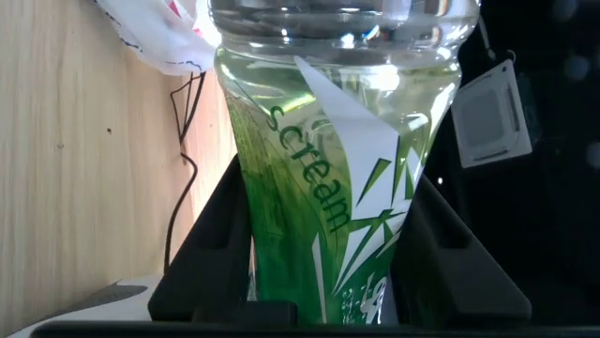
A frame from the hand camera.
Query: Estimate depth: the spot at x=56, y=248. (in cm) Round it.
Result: 15
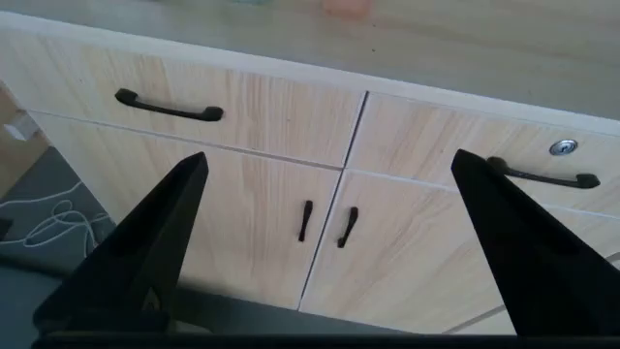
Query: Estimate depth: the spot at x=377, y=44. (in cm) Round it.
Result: 34
